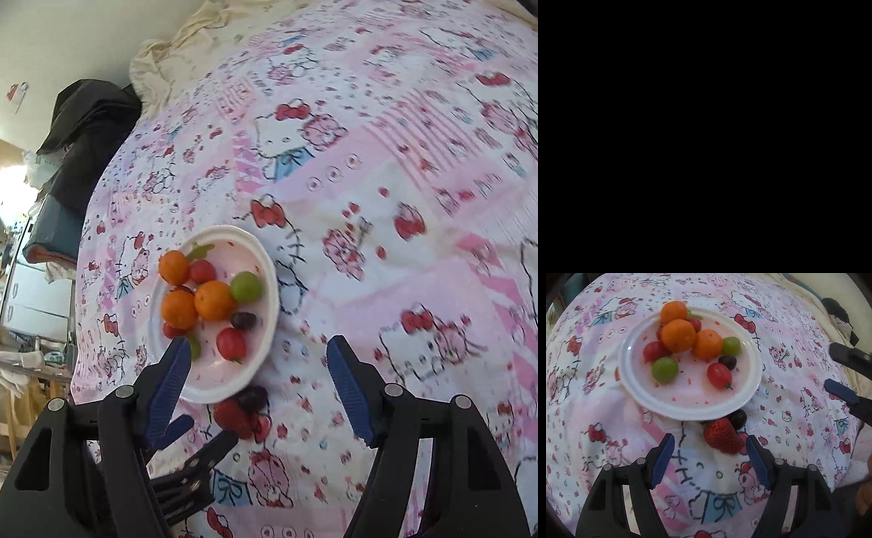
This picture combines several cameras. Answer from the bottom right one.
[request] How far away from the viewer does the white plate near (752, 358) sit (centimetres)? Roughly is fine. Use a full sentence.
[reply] The white plate near (752, 358) lies at roughly 17 centimetres from the camera.
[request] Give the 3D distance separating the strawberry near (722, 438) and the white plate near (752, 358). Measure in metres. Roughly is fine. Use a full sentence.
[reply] Taking depth into account, the strawberry near (722, 438) and the white plate near (752, 358) are 0.13 metres apart.
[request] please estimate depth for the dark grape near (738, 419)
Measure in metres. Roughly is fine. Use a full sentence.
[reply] The distance from the camera to the dark grape near (738, 419) is 0.14 metres.
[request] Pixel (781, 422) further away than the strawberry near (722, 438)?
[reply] yes
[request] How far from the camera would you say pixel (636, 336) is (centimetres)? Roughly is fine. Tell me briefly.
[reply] From the lens, pixel (636, 336) is about 14 centimetres away.
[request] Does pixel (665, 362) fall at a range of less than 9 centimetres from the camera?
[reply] no
